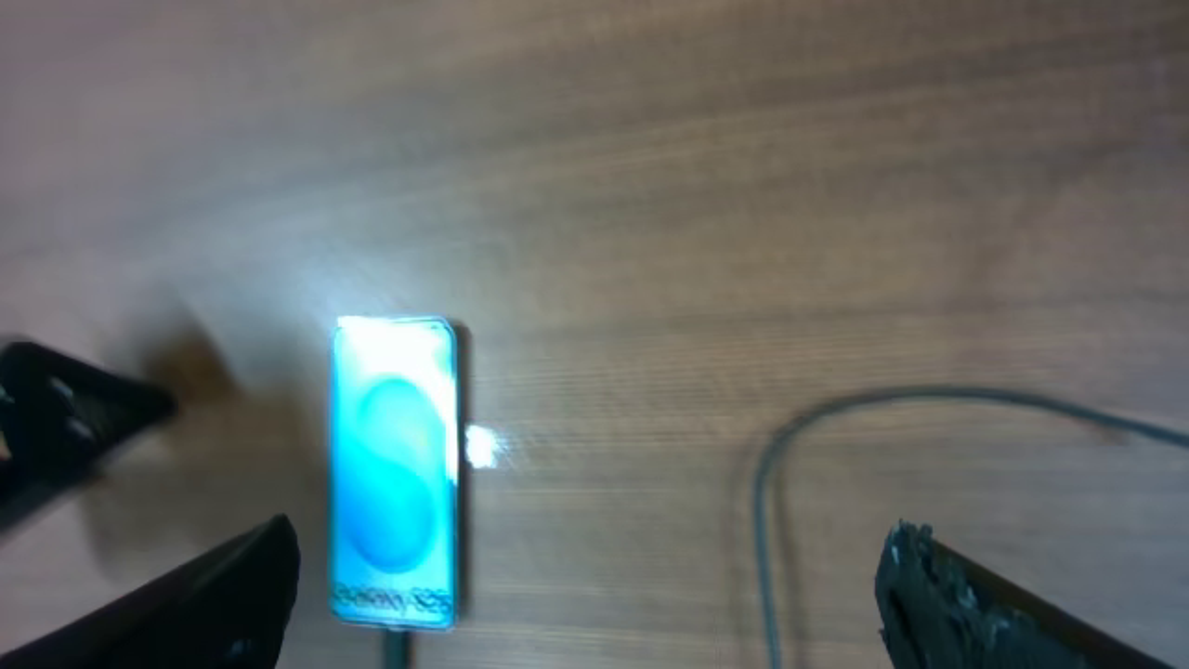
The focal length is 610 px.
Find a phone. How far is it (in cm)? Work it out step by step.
Pixel: (394, 378)
Edges: (394, 320), (394, 627)
Apparent span = 627 - 320 = 307 px
Real span ≈ 14.9 cm
Distance = focal length × real span / apparent span = 610 × 14.9 / 307 = 29.6 cm
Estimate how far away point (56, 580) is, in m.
0.344
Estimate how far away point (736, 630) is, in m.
0.254
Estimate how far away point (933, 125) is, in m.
0.261
